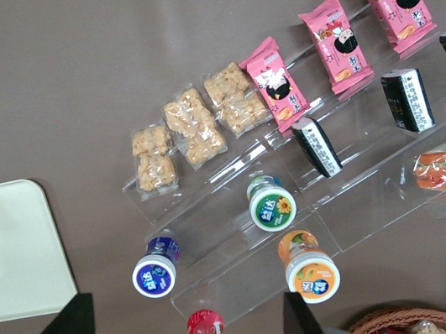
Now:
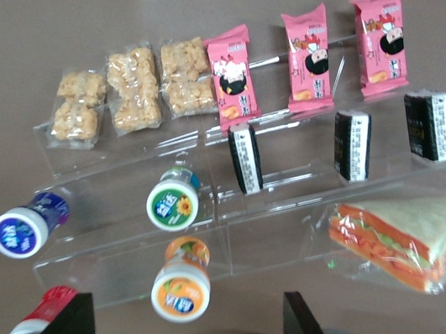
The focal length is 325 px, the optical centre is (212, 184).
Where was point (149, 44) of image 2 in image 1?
[192, 85]
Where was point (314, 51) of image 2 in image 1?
[340, 34]
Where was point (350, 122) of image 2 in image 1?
[401, 81]
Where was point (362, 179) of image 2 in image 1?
[430, 126]
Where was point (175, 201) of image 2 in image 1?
[275, 204]
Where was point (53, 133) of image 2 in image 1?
[142, 187]
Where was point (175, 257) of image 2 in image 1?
[293, 250]
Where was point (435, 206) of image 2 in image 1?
out of view
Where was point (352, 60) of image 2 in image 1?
[373, 27]
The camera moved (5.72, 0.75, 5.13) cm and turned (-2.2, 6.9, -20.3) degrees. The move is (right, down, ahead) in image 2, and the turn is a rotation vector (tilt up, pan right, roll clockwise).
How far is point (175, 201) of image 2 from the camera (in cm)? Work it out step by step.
In image 1: (275, 204)
Lens distortion: small
Without the rotation = (275, 204) rotated by (2.2, -6.9, 20.3) degrees = (227, 205)
Parallax in x = 227 - 175 = 52 px
Pixels from centre = 227 - 212 = 15 px
Depth = (focal length × move right - pixels from centre × move ahead) / parallax = (325 × 5.72 - 15 × 5.13) / 52 = (1859 - 76.95) / 52 = 1782.05 / 52 = 34.3 cm
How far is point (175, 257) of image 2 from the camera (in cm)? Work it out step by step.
In image 1: (293, 250)
Lens distortion: small
Without the rotation = (293, 250) rotated by (2.2, -6.9, 20.3) degrees = (228, 253)
Parallax in x = 228 - 175 = 53 px
Pixels from centre = 228 - 212 = 16 px
Depth = (focal length × move right - pixels from centre × move ahead) / parallax = (325 × 5.72 - 16 × 5.13) / 53 = (1859 - 82.08) / 53 = 1776.92 / 53 = 33.5 cm
